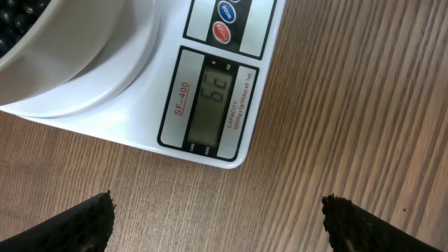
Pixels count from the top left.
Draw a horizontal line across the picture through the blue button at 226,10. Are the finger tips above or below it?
Below.
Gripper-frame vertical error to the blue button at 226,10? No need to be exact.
8cm up.
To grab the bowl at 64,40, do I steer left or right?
Left.
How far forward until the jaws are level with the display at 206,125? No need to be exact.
About 7cm.
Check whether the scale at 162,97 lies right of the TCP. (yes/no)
No.
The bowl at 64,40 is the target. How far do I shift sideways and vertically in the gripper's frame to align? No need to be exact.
6cm left; 6cm up.
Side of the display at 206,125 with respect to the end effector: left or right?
Left.
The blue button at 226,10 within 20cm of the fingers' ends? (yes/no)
Yes.
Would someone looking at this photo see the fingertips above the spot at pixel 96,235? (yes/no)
Yes.
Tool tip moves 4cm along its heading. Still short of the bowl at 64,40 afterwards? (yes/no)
No.
